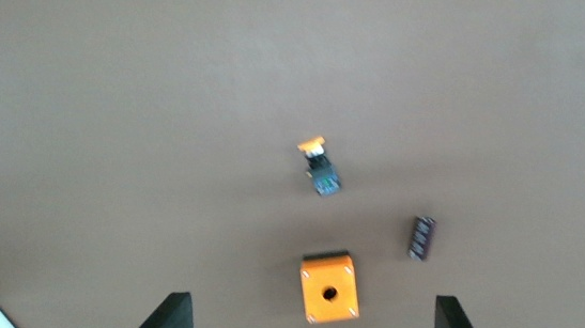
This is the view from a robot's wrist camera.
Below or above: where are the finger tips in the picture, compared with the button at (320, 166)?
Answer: Below
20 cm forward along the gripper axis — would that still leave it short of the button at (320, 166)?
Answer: Yes
